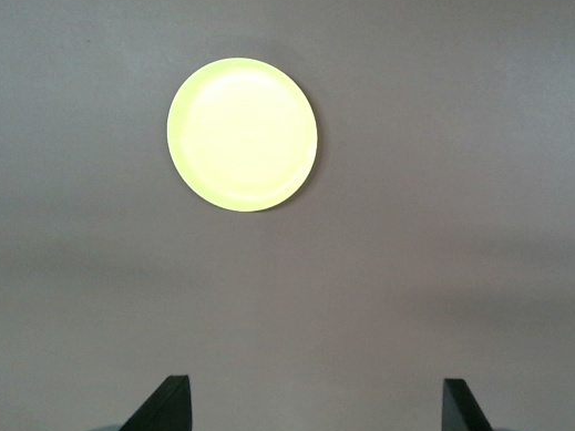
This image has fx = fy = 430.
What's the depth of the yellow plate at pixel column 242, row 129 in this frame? Approx. 53.7 cm
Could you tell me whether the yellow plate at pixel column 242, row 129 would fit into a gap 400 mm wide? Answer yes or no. Yes
